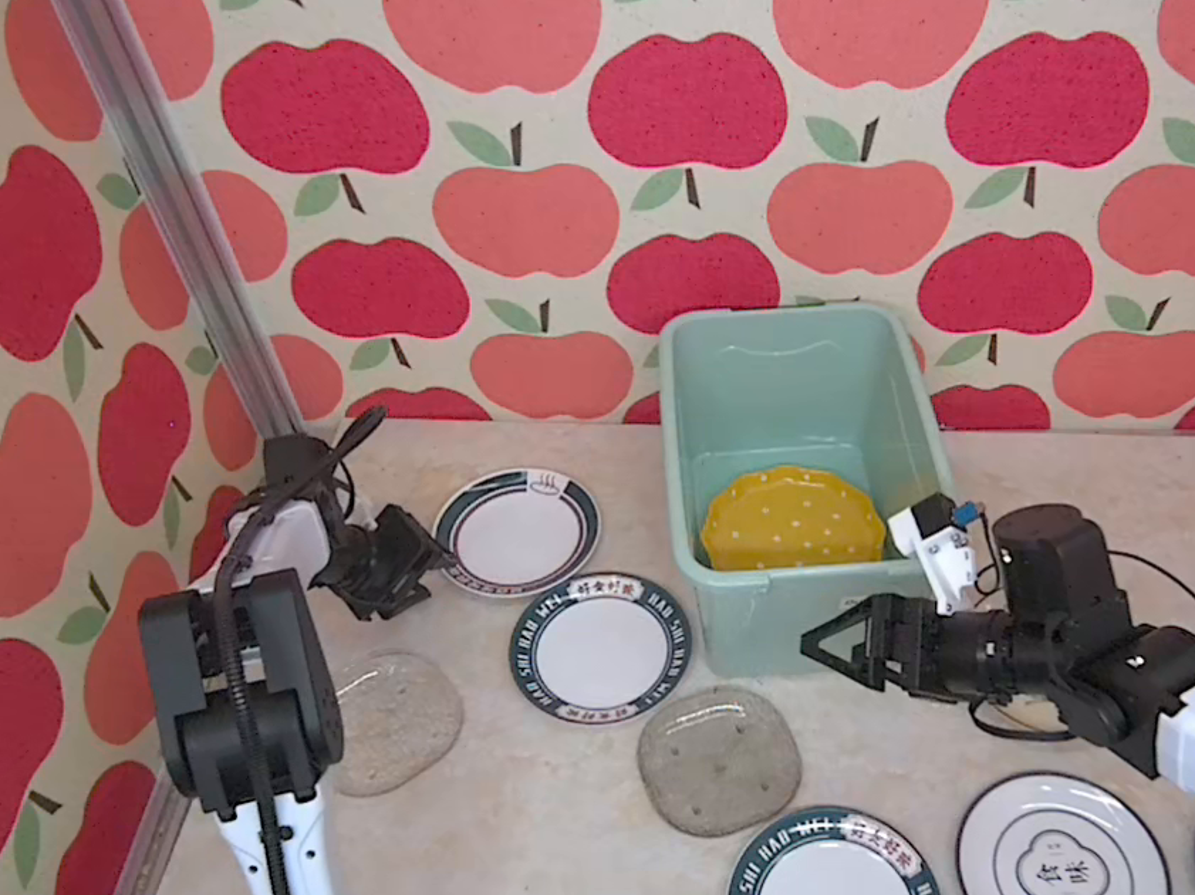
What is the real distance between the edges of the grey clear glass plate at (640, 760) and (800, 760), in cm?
14.9
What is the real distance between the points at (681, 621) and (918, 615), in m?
0.385
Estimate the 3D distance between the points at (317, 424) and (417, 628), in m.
0.352
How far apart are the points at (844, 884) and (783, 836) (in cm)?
6.5
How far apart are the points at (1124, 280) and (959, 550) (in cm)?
52.3
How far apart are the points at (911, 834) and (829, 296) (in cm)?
57.2
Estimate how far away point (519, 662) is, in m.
1.021
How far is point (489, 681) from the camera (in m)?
1.022
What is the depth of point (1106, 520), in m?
1.161
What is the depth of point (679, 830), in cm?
91.3
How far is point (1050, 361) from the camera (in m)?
1.204
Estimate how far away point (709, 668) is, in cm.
103.5
